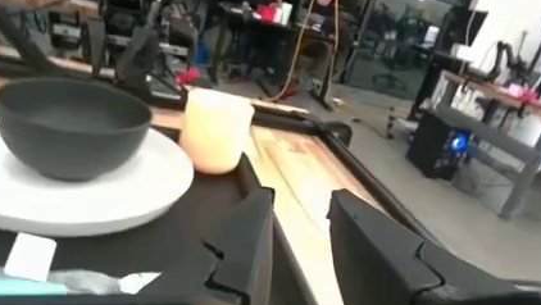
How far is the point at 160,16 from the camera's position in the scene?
0.57 m

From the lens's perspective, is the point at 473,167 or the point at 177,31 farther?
the point at 473,167

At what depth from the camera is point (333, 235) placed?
100mm

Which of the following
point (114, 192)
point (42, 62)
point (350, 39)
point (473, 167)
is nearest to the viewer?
point (114, 192)

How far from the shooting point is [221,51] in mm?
4650

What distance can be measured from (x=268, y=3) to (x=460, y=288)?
180.63 inches

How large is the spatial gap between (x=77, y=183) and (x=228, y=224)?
0.40m

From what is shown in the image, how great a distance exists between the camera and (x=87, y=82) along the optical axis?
19.53 inches

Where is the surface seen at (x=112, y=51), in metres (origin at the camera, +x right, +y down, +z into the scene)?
(-0.216, -0.138, 0.563)

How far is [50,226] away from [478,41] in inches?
165.85

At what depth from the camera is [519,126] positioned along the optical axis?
3.42 metres

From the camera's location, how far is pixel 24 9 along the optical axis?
1.56m

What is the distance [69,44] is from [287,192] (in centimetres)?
35.3

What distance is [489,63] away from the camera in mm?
3795

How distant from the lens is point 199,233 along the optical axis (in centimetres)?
42.3

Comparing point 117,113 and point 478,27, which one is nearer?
point 117,113

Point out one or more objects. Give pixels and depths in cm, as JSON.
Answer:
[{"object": "white plate", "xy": [118, 200], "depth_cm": 42.8}]

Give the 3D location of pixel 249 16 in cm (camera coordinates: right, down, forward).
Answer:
(-22.3, -142.7, 431.6)
